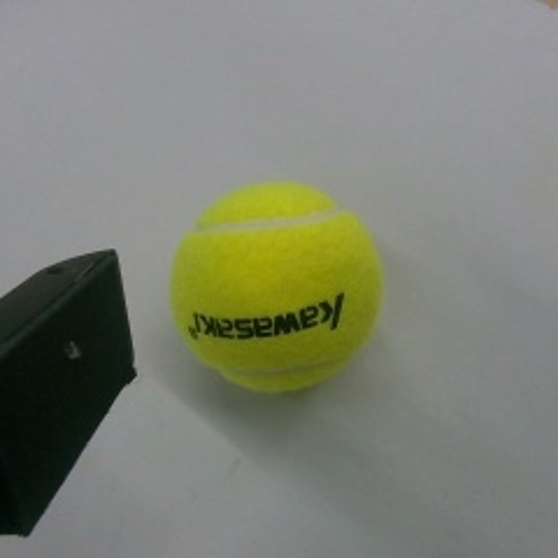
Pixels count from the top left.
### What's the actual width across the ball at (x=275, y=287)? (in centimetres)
5.9 centimetres

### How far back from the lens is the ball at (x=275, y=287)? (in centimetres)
13.2 centimetres

